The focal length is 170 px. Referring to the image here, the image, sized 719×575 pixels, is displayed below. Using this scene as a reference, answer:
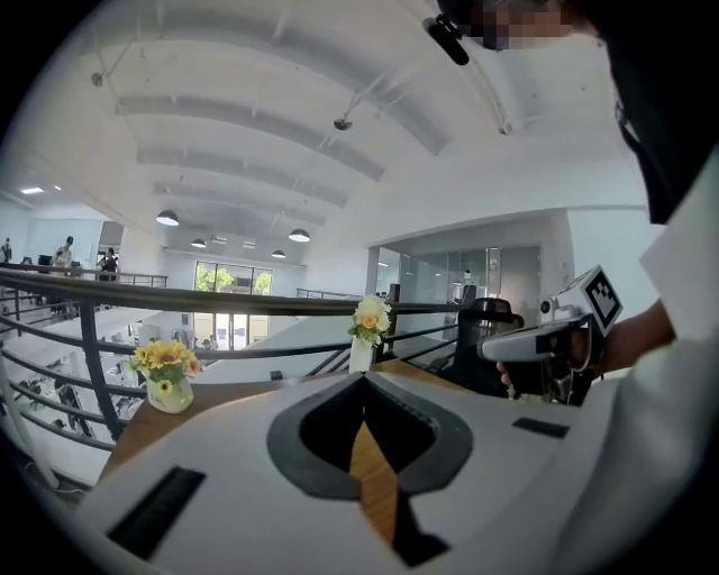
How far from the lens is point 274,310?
24.67 inches

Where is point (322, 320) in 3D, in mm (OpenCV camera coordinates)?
(-509, 460, 2358)

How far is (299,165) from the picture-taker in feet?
10.258

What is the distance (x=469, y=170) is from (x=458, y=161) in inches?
10.48

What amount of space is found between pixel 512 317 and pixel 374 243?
2982mm

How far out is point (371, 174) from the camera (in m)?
3.245

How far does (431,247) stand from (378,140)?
2860 millimetres

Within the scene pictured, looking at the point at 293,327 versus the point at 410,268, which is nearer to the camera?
the point at 293,327

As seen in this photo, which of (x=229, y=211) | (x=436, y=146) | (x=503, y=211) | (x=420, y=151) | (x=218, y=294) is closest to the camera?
(x=218, y=294)

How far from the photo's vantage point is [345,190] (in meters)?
4.086

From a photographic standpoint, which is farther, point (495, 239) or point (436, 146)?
point (495, 239)

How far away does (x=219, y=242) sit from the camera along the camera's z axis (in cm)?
430.2

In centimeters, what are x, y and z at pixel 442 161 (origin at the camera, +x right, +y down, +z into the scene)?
(136.1, -208.5, 220.8)

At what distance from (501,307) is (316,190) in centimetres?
455.1

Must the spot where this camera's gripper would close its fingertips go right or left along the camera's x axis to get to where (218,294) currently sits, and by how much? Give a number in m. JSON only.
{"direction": "left", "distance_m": 0.500}

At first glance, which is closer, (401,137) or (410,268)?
(401,137)

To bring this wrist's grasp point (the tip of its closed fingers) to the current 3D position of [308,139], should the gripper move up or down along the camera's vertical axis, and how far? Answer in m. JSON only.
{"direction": "up", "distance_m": 2.720}

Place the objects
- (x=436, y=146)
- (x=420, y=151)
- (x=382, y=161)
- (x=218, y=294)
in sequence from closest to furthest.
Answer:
(x=218, y=294) → (x=436, y=146) → (x=420, y=151) → (x=382, y=161)

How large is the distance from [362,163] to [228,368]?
4.161 metres

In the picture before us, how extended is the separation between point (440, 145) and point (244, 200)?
193.60 inches

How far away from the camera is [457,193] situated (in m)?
2.040

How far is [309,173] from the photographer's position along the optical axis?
339.8 cm

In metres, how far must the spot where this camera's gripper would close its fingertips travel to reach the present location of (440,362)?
1.198

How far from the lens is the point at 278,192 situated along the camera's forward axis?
3895 millimetres

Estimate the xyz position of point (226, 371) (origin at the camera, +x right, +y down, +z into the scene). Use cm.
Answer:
(-156.7, 98.3, 158.4)

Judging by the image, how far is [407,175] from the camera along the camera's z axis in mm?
2807

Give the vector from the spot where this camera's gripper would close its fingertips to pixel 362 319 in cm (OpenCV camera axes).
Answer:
(0.4, 4.4, 41.4)
